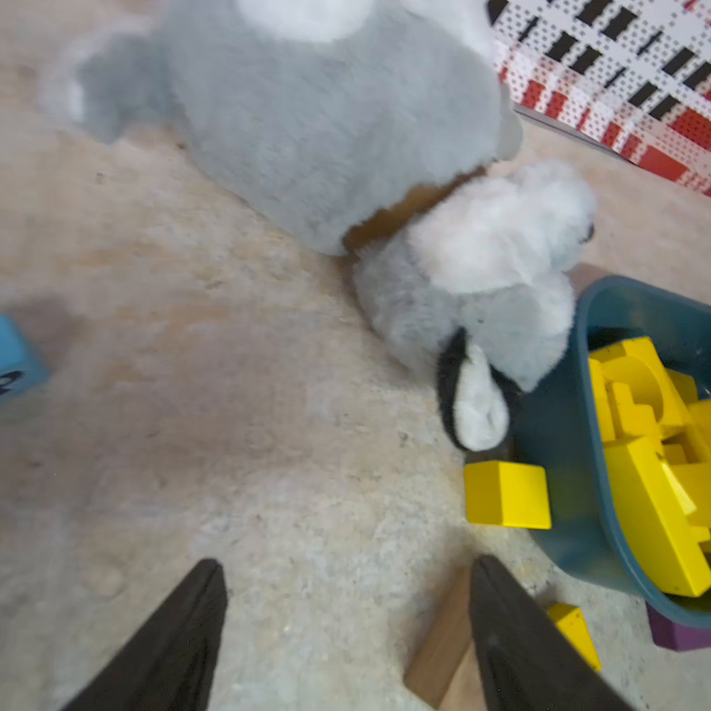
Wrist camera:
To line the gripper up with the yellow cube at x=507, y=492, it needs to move 8.1 centimetres to the right.
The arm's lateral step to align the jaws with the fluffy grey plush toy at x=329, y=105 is 0.6 centimetres to the left.
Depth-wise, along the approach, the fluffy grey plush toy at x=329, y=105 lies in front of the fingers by 11.7 centimetres.
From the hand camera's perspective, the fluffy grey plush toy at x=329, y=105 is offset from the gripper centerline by 9.8 centimetres up.
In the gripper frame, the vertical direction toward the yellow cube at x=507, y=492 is down.
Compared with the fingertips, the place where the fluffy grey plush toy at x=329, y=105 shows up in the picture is higher.
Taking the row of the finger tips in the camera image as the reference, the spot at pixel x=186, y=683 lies below it.
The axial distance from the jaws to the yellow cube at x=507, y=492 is 8.7 centimetres.
